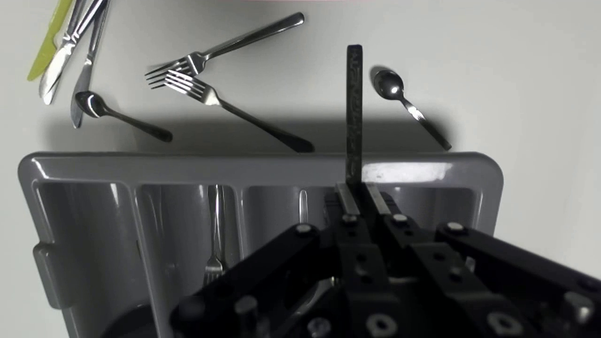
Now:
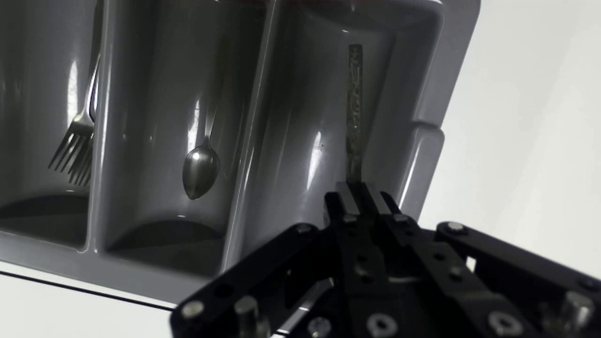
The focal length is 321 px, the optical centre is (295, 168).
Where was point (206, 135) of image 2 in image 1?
hidden
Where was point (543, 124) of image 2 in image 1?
[572, 201]
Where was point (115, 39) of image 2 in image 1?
[247, 241]
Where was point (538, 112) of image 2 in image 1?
[565, 194]
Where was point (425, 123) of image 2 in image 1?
hidden
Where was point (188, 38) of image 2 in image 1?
[278, 199]
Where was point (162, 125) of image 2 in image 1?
hidden
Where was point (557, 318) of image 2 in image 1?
on the gripper
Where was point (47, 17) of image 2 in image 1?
[179, 208]
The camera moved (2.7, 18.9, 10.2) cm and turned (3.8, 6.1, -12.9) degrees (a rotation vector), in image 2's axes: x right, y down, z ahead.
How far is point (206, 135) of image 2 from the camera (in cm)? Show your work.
Match in image 1: hidden, so can't triangulate
Estimated depth: about 34.4 cm
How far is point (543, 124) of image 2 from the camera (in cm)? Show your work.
Match in image 1: (572, 201)
Lens distortion: small
Corrected for the turn = (572, 201) rotated by (-3.8, -6.1, 12.9) degrees = (506, 273)
Shift in y = 273 - 124 = 149 px
Pixels from centre = 273 - 168 = 105 px
Depth = (focal length * move down - pixels from centre * move ahead) / shift = (321 * 18.9 - 105 * 10.2) / 149 = (6066.9 - 1071) / 149 = 4995.9 / 149 = 33.5 cm
